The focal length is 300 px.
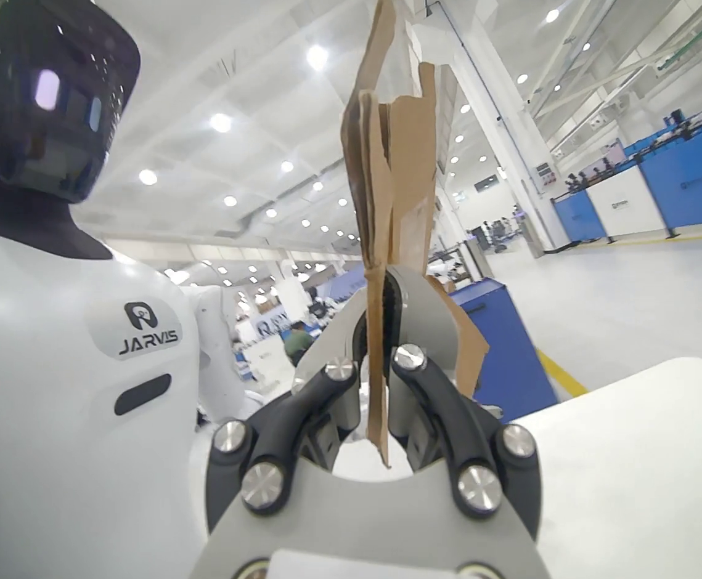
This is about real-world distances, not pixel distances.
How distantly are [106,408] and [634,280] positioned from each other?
14.160 ft

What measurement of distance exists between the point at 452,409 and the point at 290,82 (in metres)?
4.694

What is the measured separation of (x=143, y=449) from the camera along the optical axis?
0.291 meters

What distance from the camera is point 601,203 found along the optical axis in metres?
4.507

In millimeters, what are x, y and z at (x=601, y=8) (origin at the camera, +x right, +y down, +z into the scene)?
(3872, -4376, 3925)

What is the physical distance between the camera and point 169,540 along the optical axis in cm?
30.0

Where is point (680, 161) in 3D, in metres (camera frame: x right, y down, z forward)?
(3.850, -1.497, 3.001)

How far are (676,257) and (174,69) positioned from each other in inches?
232.95

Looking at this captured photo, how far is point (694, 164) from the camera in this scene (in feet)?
9.379

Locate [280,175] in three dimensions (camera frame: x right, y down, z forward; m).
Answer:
(-1.278, -2.147, 5.588)

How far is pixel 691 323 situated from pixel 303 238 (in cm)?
639.2

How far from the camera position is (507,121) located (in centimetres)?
420.3

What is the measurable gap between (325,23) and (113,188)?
3719mm

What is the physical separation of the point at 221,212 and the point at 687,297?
6.740 metres

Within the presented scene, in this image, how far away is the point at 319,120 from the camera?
4.629 metres

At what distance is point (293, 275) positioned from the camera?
6.538 metres

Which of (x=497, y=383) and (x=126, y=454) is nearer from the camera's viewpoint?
(x=126, y=454)

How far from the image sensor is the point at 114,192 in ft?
14.343

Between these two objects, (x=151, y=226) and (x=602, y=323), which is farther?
(x=151, y=226)

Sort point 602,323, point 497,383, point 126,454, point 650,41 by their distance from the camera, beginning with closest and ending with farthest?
point 126,454
point 497,383
point 602,323
point 650,41

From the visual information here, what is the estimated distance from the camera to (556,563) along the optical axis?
373 millimetres

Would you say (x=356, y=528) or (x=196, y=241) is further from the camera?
(x=196, y=241)

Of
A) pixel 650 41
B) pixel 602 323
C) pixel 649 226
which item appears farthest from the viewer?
pixel 650 41
